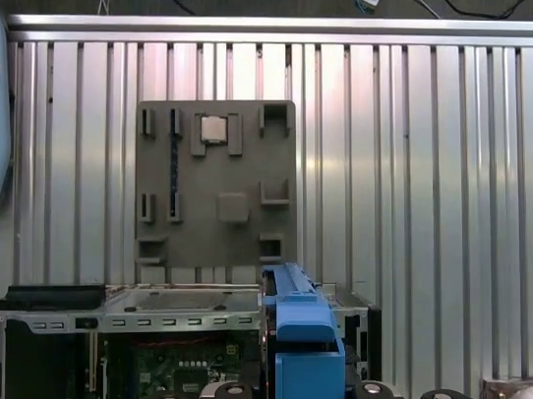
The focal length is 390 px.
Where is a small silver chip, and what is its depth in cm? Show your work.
Position in the image: (212, 125)
Opposite edges: (213, 116), (213, 142)
Apparent size = 142 - 116 = 26 px
Physical size ≈ 3.5 cm
Distance = focal length × physical size / apparent size = 390 × 3.5 / 26 = 52.5 cm
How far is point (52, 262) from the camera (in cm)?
51.0
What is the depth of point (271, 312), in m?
0.141
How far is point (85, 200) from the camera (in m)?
0.514
